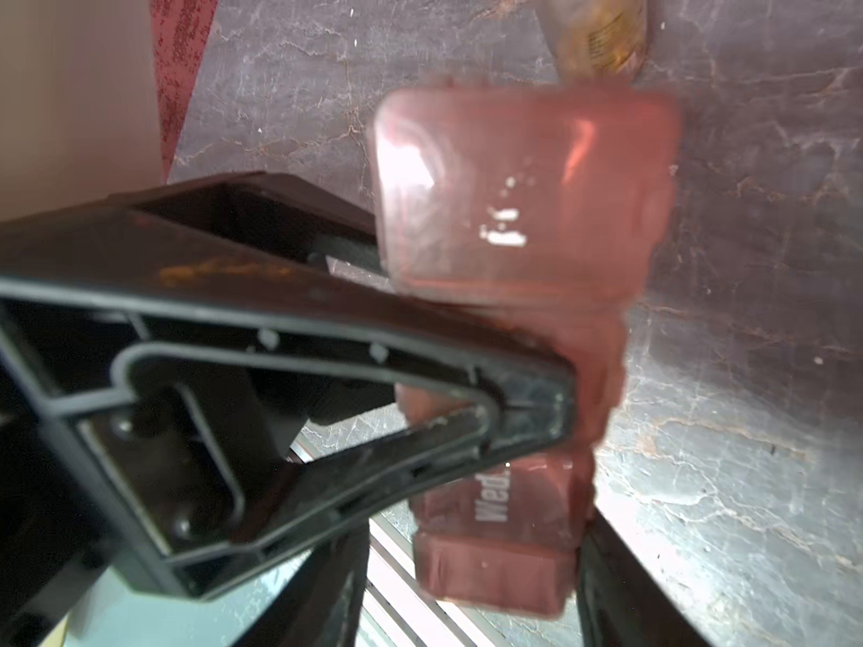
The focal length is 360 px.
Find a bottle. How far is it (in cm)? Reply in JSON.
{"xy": [594, 32], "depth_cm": 17.5}
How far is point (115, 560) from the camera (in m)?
0.066
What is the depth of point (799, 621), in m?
0.170
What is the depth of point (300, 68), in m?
0.355
